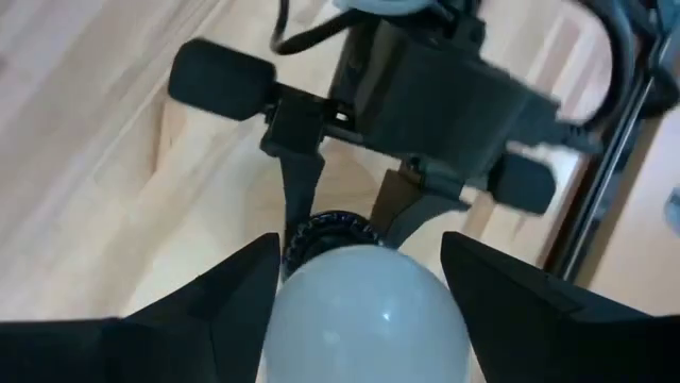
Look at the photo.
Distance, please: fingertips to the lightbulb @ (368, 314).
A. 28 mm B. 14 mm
A.

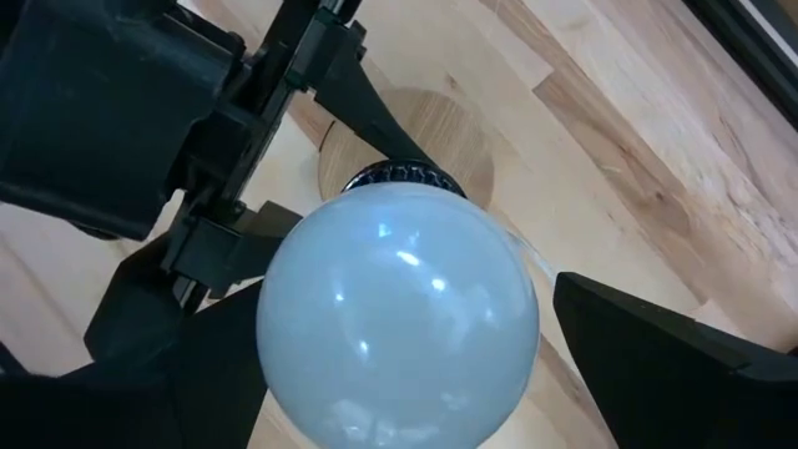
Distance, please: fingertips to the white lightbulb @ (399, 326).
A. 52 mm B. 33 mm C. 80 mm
B.

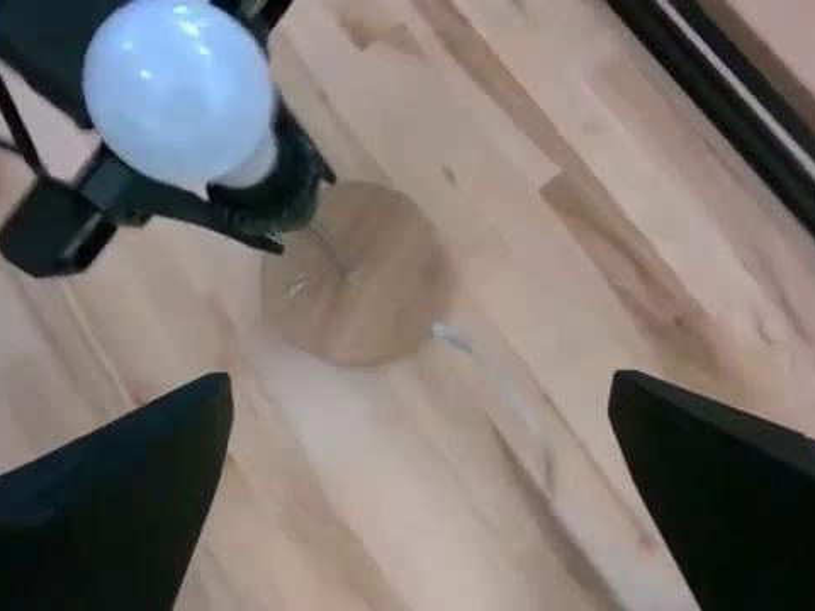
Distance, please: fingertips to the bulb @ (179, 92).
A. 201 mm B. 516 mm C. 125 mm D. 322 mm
C.

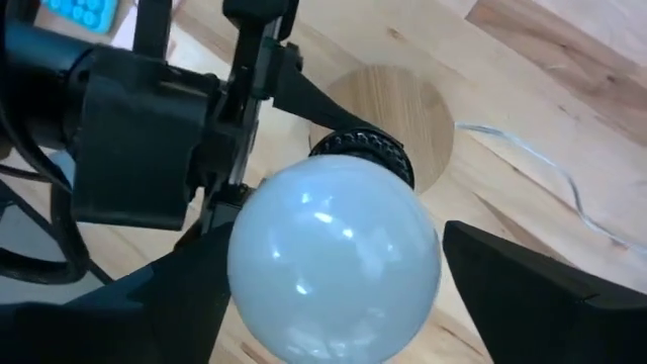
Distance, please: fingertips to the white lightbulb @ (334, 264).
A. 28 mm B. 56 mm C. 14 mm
A.

